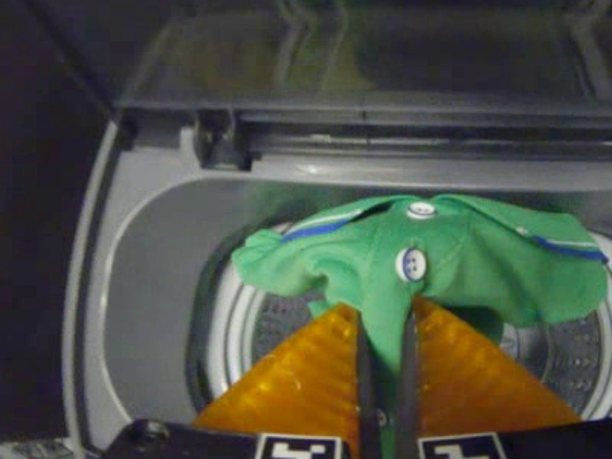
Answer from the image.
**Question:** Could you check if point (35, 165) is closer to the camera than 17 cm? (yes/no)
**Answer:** No

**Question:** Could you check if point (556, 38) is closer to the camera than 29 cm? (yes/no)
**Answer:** Yes

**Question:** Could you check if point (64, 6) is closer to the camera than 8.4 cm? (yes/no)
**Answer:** No

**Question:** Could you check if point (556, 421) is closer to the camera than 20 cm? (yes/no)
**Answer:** Yes

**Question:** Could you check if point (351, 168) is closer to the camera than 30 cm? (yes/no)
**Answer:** Yes

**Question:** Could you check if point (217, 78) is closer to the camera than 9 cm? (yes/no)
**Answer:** No

